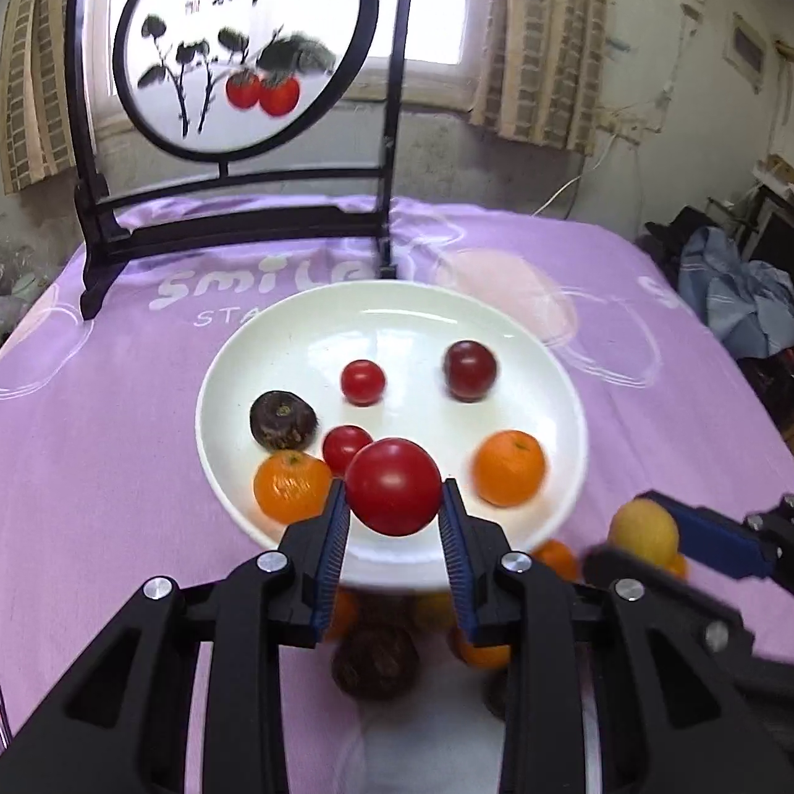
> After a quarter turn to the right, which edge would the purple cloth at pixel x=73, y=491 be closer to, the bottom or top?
Top.
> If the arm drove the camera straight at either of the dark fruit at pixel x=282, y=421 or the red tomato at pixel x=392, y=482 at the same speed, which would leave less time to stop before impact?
The red tomato.
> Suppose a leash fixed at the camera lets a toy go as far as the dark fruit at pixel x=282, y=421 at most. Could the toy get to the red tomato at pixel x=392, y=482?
Yes.
